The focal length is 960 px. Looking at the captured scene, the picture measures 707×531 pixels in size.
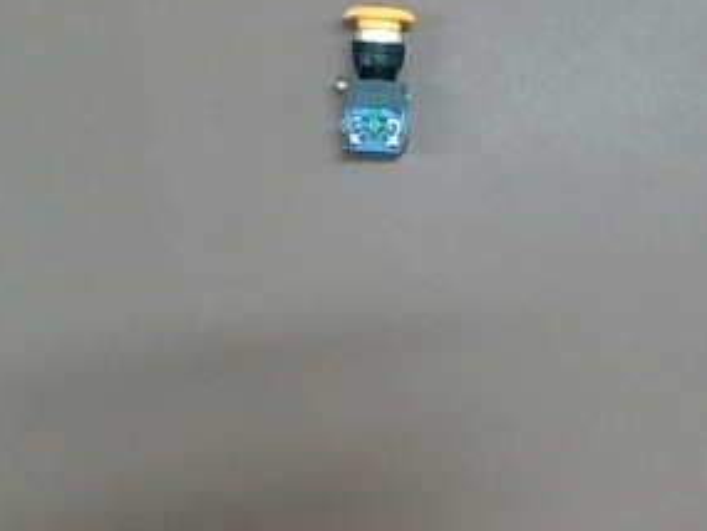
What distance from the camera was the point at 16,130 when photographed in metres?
0.58

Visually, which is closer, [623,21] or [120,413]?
[623,21]

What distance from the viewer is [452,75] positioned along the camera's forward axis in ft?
1.83

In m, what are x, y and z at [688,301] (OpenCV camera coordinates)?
(0.200, 0.021, 0.555)

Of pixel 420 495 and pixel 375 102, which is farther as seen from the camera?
pixel 420 495

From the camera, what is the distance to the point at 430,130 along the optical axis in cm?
56.1

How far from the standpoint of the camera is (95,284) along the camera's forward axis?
0.58 metres

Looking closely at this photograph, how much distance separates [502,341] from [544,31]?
0.18m

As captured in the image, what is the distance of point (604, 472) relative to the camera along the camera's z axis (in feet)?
1.86

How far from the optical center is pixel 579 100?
552 millimetres

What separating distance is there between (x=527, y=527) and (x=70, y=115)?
0.36 meters

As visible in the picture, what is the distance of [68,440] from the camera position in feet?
1.95

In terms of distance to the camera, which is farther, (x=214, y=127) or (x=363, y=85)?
(x=214, y=127)

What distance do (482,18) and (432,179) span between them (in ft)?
0.31

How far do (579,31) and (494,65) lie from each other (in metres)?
0.05

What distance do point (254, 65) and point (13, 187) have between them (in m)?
0.16

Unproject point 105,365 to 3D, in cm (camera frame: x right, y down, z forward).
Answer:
(-14.6, 6.1, 58.9)

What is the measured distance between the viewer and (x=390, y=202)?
0.57 m

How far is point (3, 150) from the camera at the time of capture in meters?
0.58

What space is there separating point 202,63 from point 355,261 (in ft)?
0.46

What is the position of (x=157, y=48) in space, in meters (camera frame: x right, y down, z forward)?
(-0.107, -0.120, 0.571)
